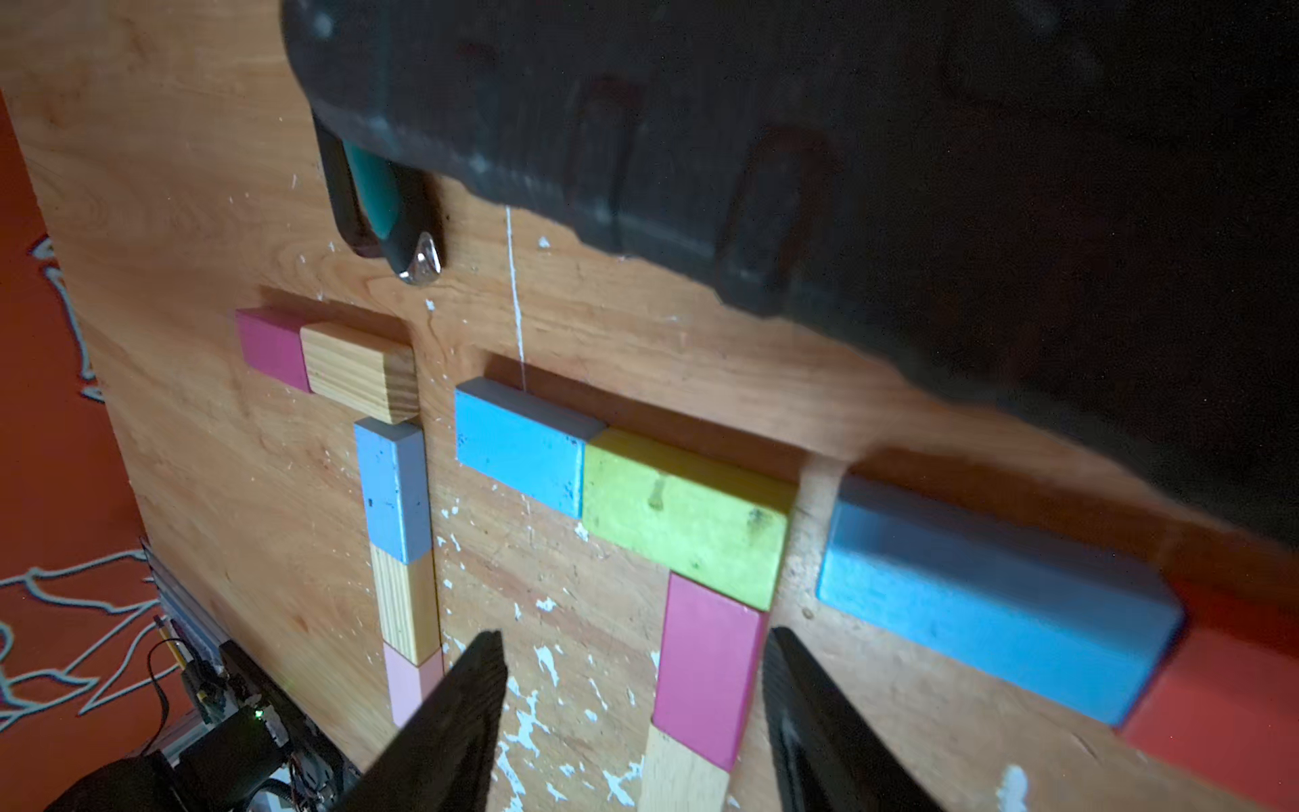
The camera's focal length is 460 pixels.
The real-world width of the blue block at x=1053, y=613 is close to 3 cm.
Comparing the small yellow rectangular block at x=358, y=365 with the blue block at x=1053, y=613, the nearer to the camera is the blue block.
